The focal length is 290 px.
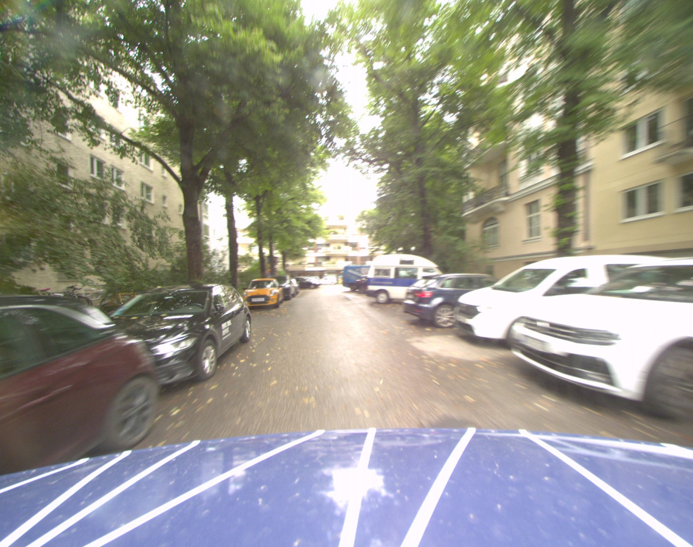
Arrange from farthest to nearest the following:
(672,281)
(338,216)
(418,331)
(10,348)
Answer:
1. (338,216)
2. (418,331)
3. (672,281)
4. (10,348)

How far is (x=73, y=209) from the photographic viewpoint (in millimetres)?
7760

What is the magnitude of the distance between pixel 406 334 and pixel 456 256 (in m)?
7.89

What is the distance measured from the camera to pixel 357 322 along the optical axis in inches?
373

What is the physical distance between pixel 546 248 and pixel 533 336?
636 inches

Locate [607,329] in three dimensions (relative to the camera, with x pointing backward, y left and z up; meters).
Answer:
(-2.91, -2.83, -0.61)

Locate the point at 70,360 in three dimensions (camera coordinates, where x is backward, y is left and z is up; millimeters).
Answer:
(-2537, 2177, -699)

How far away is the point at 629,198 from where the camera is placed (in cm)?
1201

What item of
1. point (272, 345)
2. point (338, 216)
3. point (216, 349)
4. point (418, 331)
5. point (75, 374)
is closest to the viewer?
point (75, 374)

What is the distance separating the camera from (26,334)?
2310 mm

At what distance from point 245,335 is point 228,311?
1.08 metres

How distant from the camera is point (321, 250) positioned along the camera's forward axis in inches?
2312

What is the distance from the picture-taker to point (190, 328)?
16.4 ft

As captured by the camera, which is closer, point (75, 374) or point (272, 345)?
point (75, 374)

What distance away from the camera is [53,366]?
249cm

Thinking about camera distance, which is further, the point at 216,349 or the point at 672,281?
the point at 216,349

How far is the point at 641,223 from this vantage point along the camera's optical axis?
11163mm

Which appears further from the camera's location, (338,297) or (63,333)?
(338,297)

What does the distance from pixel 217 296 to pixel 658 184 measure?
1600 centimetres

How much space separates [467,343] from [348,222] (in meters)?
52.5

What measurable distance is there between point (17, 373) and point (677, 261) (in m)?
16.7

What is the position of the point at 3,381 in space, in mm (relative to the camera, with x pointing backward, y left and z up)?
(-2027, 2127, -681)

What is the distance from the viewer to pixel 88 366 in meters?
2.61
